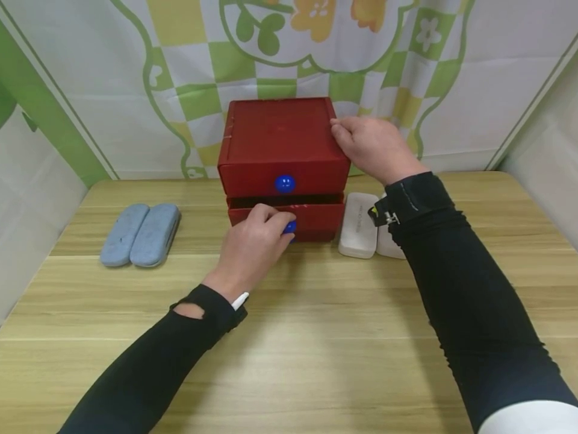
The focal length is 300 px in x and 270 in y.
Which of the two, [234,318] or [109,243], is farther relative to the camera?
[109,243]

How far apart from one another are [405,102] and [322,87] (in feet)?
0.558

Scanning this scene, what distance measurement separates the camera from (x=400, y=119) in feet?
2.050

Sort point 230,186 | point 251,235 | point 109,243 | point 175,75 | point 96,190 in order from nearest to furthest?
point 251,235
point 230,186
point 175,75
point 109,243
point 96,190

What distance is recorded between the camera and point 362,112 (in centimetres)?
57.7

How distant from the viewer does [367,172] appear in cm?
38.1

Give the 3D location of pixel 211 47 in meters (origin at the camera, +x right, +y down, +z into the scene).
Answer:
(-0.124, -0.303, 0.469)

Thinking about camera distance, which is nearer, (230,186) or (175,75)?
(230,186)

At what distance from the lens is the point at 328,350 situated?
1.454 ft

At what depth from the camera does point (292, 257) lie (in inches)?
22.01

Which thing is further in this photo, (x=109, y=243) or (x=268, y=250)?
(x=109, y=243)

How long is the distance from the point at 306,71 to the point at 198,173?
346mm

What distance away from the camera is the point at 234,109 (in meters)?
0.512

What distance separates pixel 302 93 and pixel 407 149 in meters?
0.280

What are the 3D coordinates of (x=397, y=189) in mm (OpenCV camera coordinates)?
(125, -35, 347)

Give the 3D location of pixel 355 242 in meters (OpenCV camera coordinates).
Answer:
(0.120, 0.052, 0.533)

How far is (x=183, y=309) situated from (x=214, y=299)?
0.038 m

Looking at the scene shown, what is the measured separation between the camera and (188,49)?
0.466 metres

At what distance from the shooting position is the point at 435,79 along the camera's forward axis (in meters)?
0.537

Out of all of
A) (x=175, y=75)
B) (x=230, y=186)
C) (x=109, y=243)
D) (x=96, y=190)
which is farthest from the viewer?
(x=96, y=190)

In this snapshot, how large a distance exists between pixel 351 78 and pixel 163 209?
46.3cm

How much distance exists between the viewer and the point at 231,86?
1.759 ft

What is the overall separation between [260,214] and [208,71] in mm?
300
